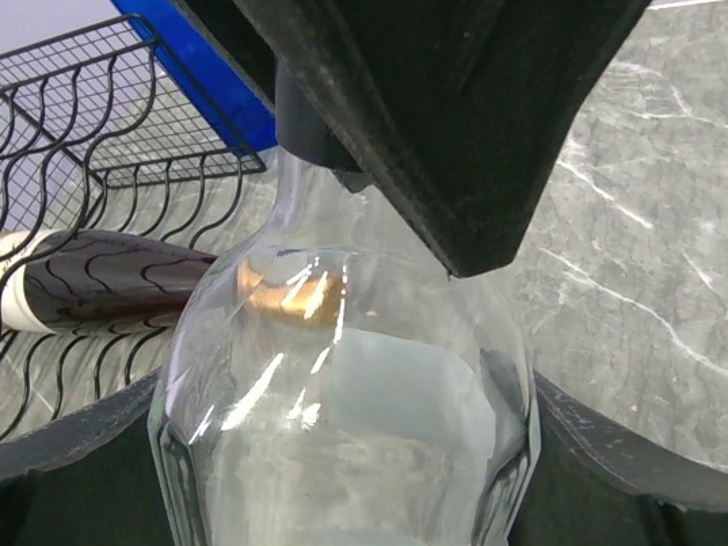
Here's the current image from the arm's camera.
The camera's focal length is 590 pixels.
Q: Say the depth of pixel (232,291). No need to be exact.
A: 10 centimetres
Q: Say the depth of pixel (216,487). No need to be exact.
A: 9 centimetres
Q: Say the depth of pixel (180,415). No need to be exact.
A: 10 centimetres
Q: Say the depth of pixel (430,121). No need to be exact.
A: 7 centimetres
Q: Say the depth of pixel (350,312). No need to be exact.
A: 9 centimetres
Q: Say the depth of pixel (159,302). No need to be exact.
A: 37 centimetres
